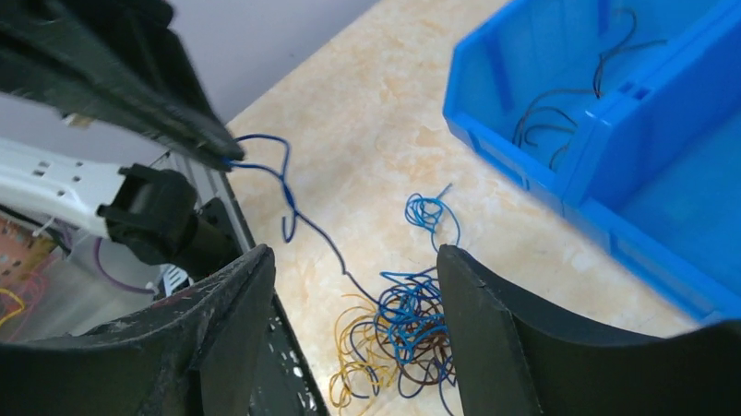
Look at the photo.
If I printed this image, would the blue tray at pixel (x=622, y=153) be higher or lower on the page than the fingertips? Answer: higher
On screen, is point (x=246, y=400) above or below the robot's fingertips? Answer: below
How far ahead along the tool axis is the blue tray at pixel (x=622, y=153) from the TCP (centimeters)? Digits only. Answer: 12.0
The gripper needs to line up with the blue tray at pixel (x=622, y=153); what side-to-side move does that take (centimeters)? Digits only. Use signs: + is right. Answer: 18.1
